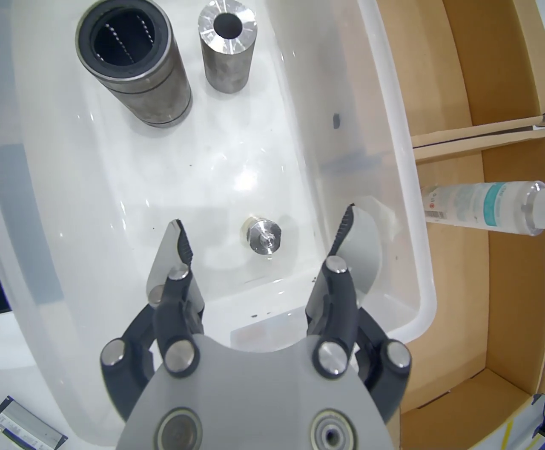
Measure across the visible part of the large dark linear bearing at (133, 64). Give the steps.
True span ≈ 4.9 cm
Endpoints: (109, 90), (171, 26)
Apparent span = √((171 − 109)² + (90 − 26)²) = 89 px
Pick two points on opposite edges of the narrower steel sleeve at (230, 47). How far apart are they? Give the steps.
True span ≈ 3.5 cm
Endpoints: (201, 47), (253, 47)
Apparent span = 253 − 201 = 52 px
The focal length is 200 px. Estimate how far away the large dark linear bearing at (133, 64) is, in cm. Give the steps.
Depth = focal length × true span / apparent span = 200 × 4.9 / 89 = 11.0 cm
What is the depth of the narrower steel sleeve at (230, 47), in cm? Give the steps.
Depth = focal length × true span / apparent span = 200 × 3.5 / 52 = 13.5 cm
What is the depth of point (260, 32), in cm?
17.8
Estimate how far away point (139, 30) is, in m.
0.117
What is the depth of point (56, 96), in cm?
15.1
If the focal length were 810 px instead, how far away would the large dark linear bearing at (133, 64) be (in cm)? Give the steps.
Depth = focal length × true span / apparent span = 810 × 4.9 / 89 = 44.6 cm
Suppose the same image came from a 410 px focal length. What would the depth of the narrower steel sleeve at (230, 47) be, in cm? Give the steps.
Depth = focal length × true span / apparent span = 410 × 3.5 / 52 = 27.6 cm
